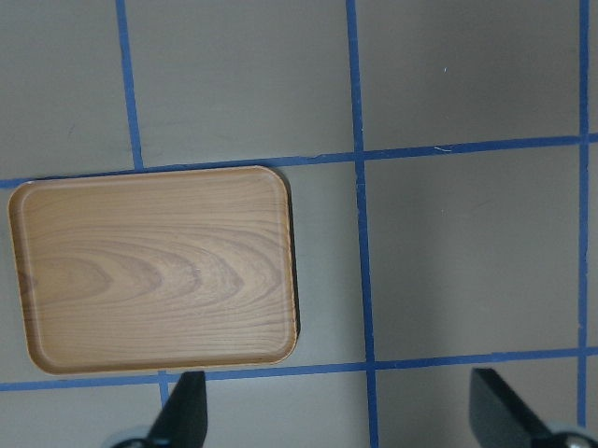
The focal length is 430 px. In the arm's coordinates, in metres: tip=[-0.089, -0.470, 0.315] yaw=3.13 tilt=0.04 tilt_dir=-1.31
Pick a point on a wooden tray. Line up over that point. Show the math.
Wooden tray: pixel (161, 270)
Spot straight below the gripper: (318, 255)
Offset right in the picture ≈ -0.180 m
Offset up in the picture ≈ -0.013 m
Picture right, in the arm's axes = (cos(yaw), sin(yaw)) = (cos(3.13), sin(3.13)) = (-1.000, 0.012)
Picture up, in the arm's axes = (-sin(yaw), cos(yaw)) = (-0.012, -1.000)
Move = offset right × picture right + offset up × picture up = -0.180 × (-1.000, 0.012) + (-0.013) × (-0.012, -1.000) = (0.180, 0.011) m
Goal = tip + move = (-0.089, -0.470) + (0.180, 0.011) = (0.091, -0.459) m
Distance to move = √(0.180² + 0.011²) = 0.180 m
Lined up before moving (within 0.02 m)? 0.180 ≥ 0.02, so no
